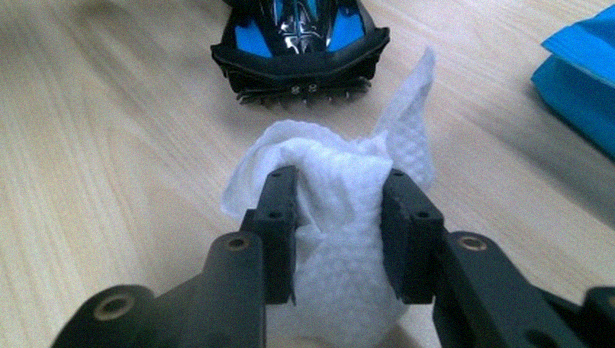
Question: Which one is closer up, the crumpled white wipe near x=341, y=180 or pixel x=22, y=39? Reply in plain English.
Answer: The crumpled white wipe near x=341, y=180, it seems.

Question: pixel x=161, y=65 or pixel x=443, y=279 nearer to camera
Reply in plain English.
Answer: Pixel x=443, y=279 is the nearer one.

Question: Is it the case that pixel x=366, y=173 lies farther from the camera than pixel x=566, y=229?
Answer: nope

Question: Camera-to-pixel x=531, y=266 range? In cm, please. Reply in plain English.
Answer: It's 10.4 centimeters away.

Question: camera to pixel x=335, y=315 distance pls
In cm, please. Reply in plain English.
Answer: Somewhere near 8.2 centimeters.

